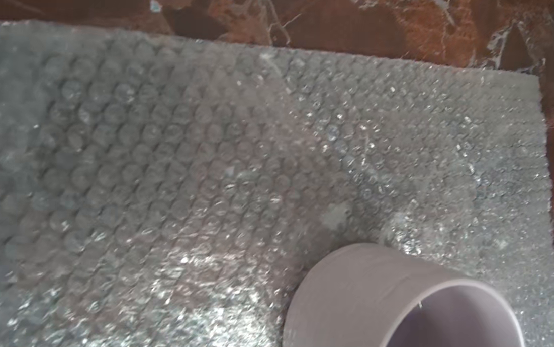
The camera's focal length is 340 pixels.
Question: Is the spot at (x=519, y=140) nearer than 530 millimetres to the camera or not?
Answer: yes

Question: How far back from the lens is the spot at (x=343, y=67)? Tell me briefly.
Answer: The camera is 222 millimetres from the spot at (x=343, y=67).

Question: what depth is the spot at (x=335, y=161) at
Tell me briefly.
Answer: 216 millimetres from the camera.

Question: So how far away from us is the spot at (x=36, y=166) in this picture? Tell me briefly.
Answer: 174 millimetres or so.

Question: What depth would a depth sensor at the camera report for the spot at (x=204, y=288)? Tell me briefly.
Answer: I'd say 188 millimetres.

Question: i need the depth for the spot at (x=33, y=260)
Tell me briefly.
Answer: About 171 millimetres.

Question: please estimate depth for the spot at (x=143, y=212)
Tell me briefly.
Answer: It's 184 millimetres away.

